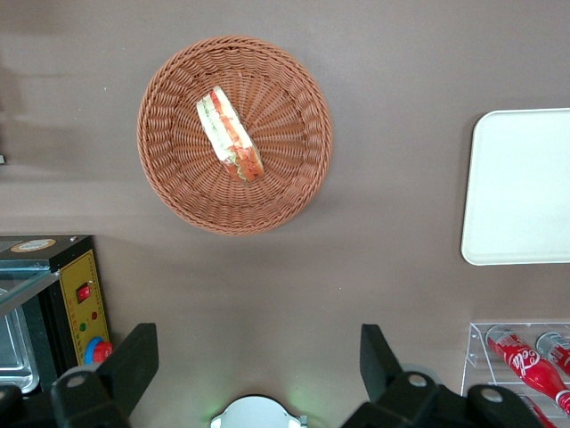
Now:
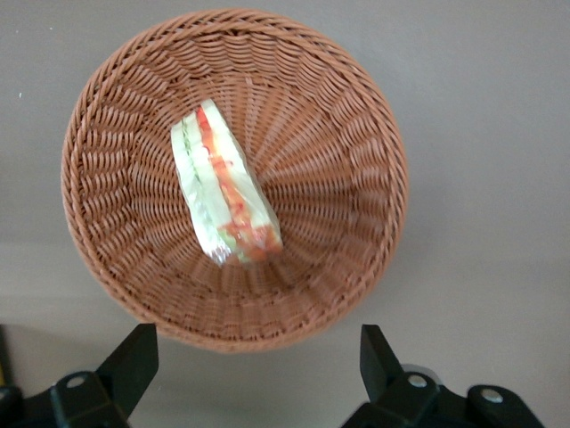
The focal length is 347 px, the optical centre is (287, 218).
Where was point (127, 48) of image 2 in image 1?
[173, 59]
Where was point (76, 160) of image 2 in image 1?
[145, 123]
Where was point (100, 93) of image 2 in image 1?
[158, 84]
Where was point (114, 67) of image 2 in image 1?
[166, 70]
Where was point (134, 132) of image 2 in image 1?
[174, 107]
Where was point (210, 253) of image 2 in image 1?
[223, 161]
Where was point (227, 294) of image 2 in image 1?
[233, 206]
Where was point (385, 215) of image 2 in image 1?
[320, 148]
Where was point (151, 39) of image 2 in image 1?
[186, 54]
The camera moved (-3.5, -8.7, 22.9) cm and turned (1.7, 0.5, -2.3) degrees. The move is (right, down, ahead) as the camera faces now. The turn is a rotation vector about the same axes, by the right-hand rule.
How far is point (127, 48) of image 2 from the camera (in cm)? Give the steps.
Match in image 1: (173, 59)
Lens distortion: small
With the camera's turn undone = (173, 59) rotated by (-1.7, -0.5, 2.3) degrees = (177, 66)
Disparity in x = 177 − 127 = 50 px
Pixels from centre = 177 − 287 = -110 px
Depth = (focal length × move right − pixels from centre × move ahead) ÷ disparity = (347 × (-3.5) − (-110) × 22.9) ÷ 50 = (-1214.5 − (-2519)) ÷ 50 = 1304.5 ÷ 50 = 26.1 cm
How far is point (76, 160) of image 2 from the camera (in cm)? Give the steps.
Match in image 1: (145, 123)
Lens distortion: small
With the camera's turn undone = (145, 123) rotated by (-1.7, -0.5, 2.3) degrees = (146, 128)
Disparity in x = 146 − 76 = 70 px
Pixels from centre = 146 − 287 = -141 px
Depth = (focal length × move right − pixels from centre × move ahead) ÷ disparity = (347 × (-3.5) − (-141) × 22.9) ÷ 70 = (-1214.5 − (-3228.9)) ÷ 70 = 2014.4 ÷ 70 = 28.8 cm
